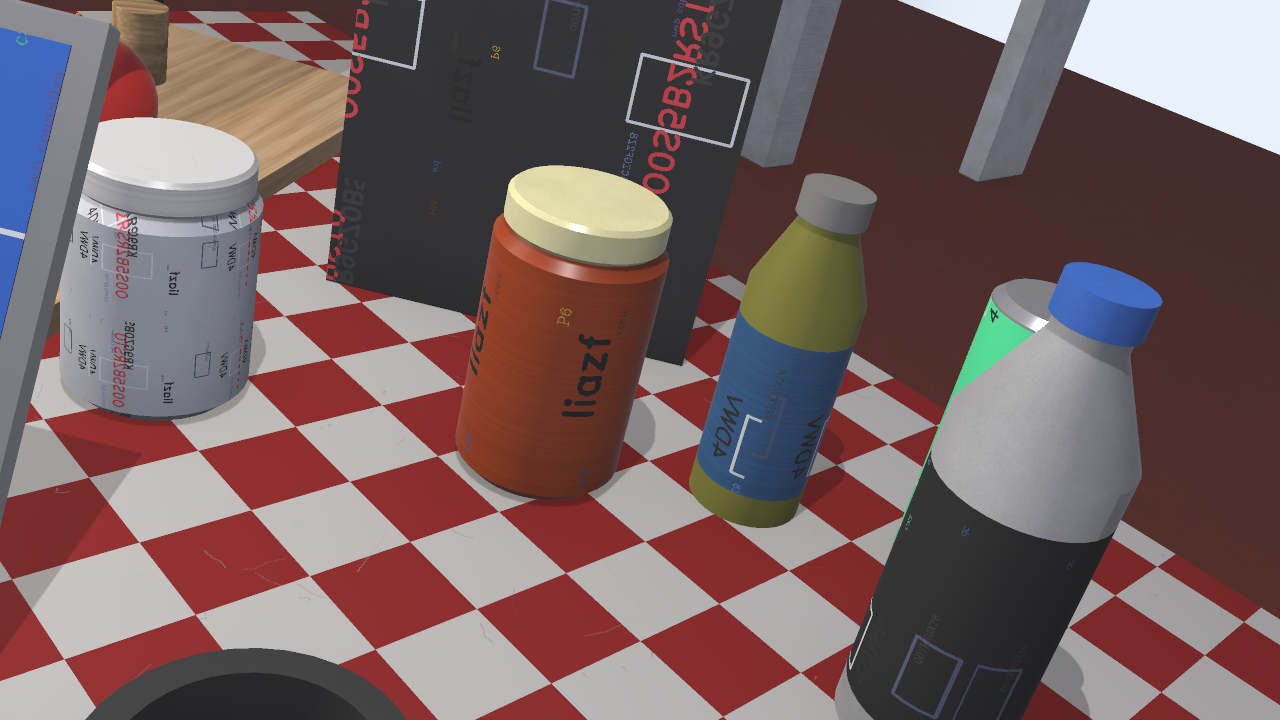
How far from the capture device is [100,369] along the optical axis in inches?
19.74

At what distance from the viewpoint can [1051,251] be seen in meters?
2.946

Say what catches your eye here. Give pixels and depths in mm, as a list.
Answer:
- jar [562, 330]: 486 mm

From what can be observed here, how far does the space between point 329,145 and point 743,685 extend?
0.485 meters

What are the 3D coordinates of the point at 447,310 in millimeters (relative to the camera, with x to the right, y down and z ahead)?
(-102, -26, 661)

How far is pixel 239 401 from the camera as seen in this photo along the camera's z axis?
0.546m

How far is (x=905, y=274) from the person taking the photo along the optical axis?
2608 millimetres

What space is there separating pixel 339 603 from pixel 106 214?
0.172 m

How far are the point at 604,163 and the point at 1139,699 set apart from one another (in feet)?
1.113

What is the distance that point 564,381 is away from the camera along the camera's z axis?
1.632 ft

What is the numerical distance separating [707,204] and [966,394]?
0.246 metres

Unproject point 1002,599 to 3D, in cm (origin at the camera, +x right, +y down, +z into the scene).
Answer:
(11.5, 7.6, 39.7)

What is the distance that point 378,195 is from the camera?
24.99 inches

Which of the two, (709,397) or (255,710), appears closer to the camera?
(255,710)

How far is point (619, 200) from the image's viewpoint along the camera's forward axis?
0.502 meters

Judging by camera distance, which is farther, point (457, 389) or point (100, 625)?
point (457, 389)

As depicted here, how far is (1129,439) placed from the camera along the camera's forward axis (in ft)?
1.259

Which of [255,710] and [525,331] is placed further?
[525,331]
